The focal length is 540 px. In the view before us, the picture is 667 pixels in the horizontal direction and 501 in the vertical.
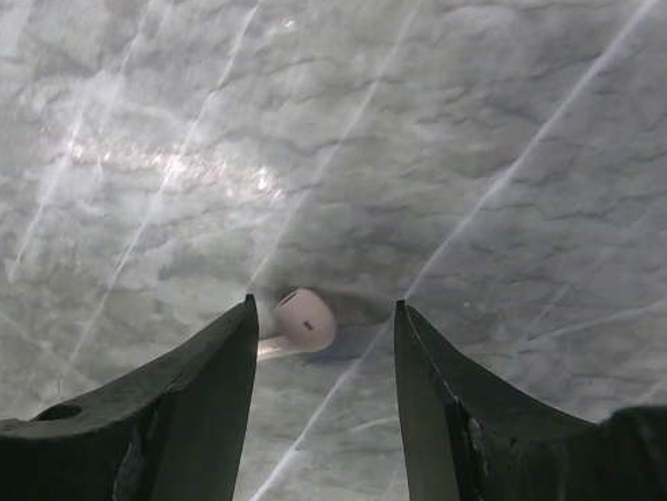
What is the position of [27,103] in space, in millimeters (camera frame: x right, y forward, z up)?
(-84, 148, 41)

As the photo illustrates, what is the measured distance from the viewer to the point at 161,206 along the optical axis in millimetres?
154

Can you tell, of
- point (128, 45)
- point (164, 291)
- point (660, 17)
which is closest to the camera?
point (660, 17)

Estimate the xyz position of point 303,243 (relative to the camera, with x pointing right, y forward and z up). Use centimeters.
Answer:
(-0.8, 15.2, 0.2)

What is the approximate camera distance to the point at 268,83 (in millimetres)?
137

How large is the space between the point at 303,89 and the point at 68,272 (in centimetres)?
9.4

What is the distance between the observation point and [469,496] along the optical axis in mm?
61

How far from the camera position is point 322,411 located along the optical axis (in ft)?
0.567

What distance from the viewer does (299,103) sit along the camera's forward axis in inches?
5.40

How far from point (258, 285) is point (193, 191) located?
0.108ft

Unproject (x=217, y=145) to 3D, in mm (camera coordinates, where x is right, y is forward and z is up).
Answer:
(-31, 145, 28)

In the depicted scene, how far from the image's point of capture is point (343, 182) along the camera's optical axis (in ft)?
0.470

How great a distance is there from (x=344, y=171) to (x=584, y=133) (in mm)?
60

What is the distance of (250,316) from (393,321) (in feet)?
0.141

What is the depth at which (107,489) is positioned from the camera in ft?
0.190

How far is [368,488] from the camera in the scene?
18.2 cm

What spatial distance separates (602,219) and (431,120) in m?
0.051

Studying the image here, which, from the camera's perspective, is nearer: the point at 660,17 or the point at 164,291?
the point at 660,17

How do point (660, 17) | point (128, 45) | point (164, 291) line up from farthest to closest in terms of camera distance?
point (164, 291)
point (128, 45)
point (660, 17)

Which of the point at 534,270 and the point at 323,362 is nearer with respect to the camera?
the point at 534,270

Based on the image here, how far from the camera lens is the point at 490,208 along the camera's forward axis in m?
0.140

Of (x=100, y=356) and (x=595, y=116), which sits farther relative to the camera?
(x=100, y=356)
